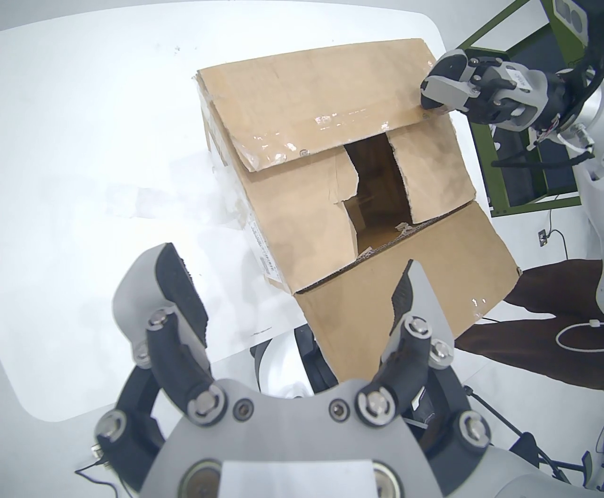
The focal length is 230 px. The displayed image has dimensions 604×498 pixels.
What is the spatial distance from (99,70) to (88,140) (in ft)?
0.366

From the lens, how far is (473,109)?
221mm

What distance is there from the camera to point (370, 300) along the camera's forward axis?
240mm

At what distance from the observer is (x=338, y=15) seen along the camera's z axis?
42.8cm

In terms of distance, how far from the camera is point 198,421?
0.054 meters

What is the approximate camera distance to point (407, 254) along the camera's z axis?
0.264m

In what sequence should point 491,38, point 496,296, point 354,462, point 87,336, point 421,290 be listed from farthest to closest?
point 491,38
point 87,336
point 496,296
point 421,290
point 354,462

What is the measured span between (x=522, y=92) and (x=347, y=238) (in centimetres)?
22.7

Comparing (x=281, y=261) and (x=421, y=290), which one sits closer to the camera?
(x=421, y=290)

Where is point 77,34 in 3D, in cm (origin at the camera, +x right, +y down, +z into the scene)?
(-33.2, -33.3, 29.5)

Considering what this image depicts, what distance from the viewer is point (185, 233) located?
0.347m

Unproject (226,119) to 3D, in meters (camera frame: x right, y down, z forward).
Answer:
(-0.061, -0.120, 0.202)

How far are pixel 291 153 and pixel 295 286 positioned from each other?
0.428 ft

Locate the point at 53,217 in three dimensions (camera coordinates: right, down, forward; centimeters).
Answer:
(-33.5, -4.6, 29.2)

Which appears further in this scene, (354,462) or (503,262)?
(503,262)

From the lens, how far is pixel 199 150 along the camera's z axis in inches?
13.96

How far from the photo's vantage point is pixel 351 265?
0.256 m

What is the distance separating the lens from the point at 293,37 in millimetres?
401

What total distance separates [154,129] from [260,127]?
0.755 ft

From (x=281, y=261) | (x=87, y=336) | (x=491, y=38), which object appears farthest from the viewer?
(x=491, y=38)

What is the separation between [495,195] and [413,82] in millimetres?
863

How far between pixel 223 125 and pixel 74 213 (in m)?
0.270

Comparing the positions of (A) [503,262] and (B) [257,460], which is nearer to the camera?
(B) [257,460]
